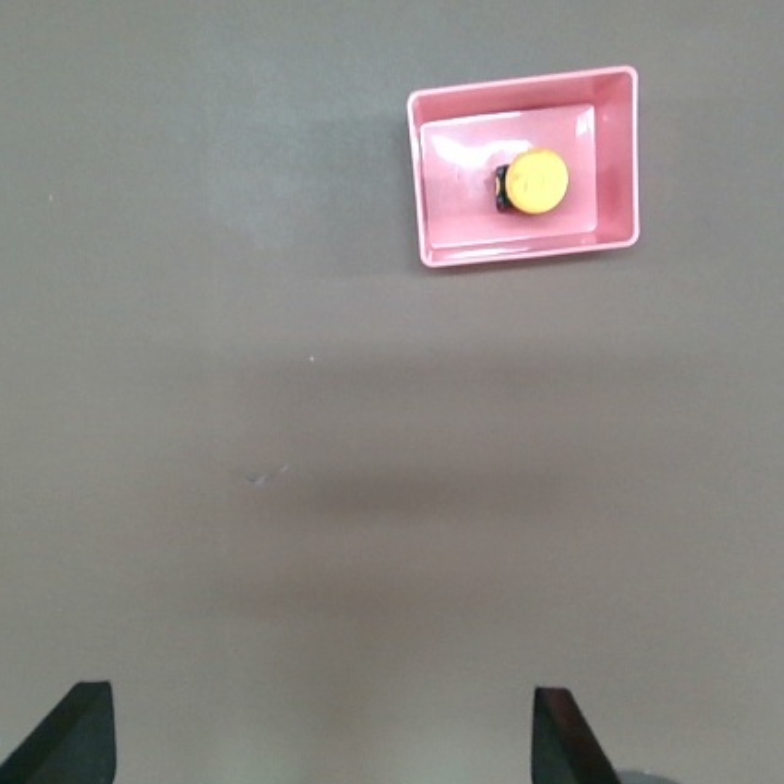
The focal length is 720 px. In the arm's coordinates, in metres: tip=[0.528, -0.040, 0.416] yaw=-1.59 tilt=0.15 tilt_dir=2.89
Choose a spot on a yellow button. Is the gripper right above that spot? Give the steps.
Yellow button: at (539, 176)
Going straight down, the gripper lands at: (376, 384)
Offset right in the picture ≈ 0.107 m
Offset up in the picture ≈ 0.148 m
Picture right, in the arm's axes = (cos(yaw), sin(yaw)) = (cos(-1.59), sin(-1.59)) = (-0.019, -1.000)
Picture up, in the arm's axes = (-sin(yaw), cos(yaw)) = (1.000, -0.019)
Move = offset right × picture right + offset up × picture up = 0.107 × (-0.019, -1.000) + 0.148 × (1.000, -0.019) = (0.146, -0.110) m
New position = tip + move = (0.528, -0.040) + (0.146, -0.110) = (0.674, -0.150) m
Distance to move = √(0.146² + (-0.110)²) = 0.183 m
Lined up (within 0.02 m)? 0.183 ≥ 0.02, so no
